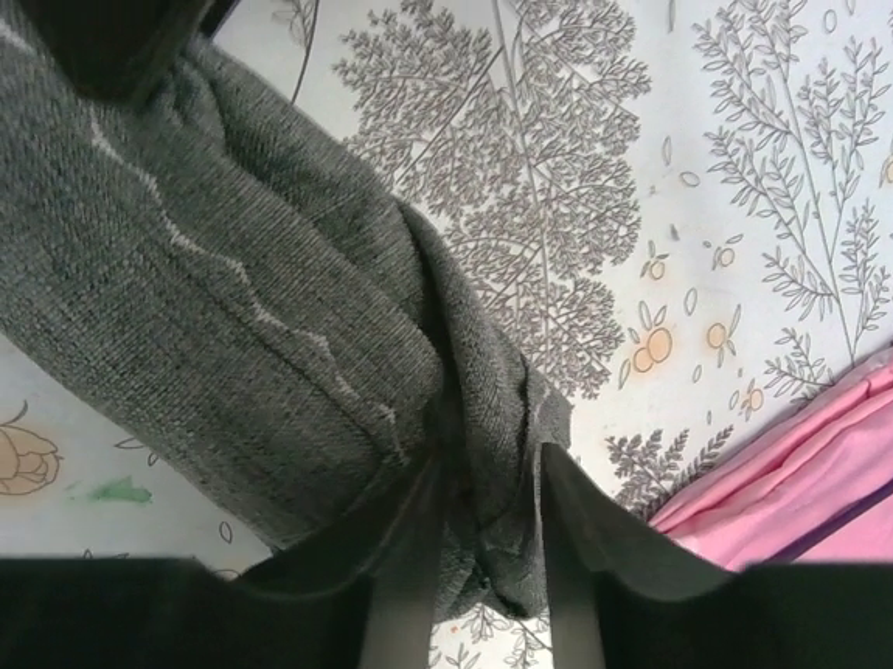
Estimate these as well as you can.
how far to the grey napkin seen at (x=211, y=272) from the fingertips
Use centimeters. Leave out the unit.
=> 7.4
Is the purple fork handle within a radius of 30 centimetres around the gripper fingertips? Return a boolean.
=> True
